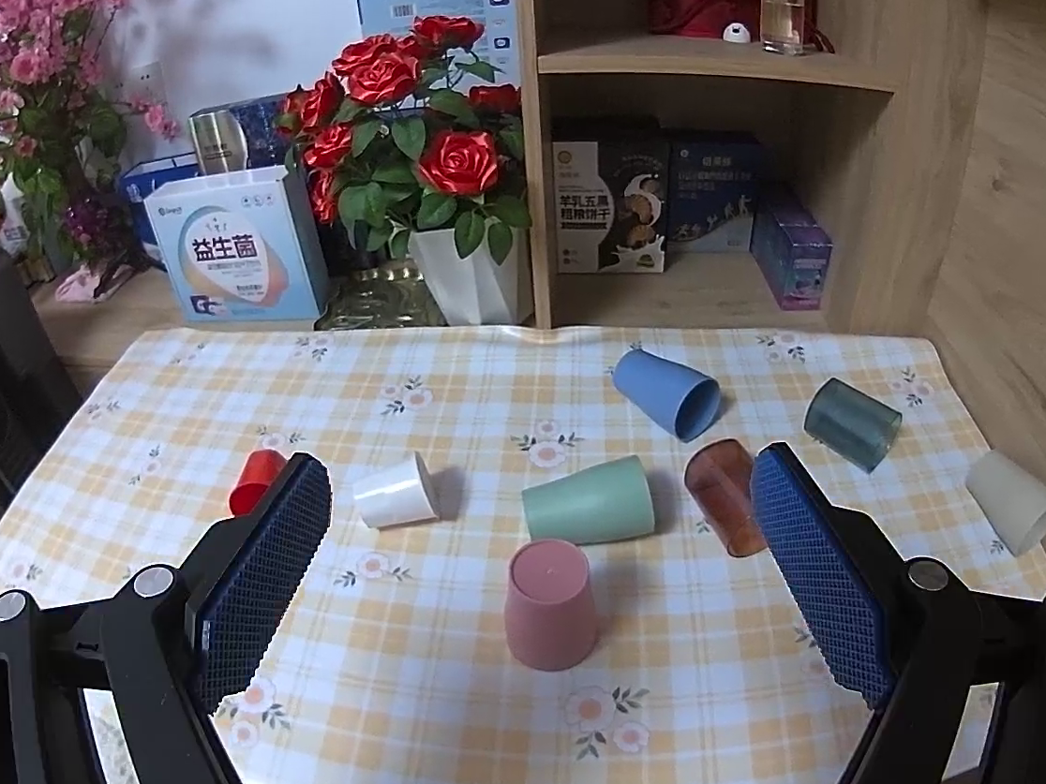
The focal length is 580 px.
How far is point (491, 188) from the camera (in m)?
0.62
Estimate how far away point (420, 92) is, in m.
0.54
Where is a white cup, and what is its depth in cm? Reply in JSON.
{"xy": [395, 495], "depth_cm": 48.1}
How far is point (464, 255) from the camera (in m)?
0.62
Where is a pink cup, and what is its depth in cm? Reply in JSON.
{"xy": [552, 609], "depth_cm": 33.8}
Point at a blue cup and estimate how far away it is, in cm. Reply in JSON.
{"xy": [682, 402], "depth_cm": 54.7}
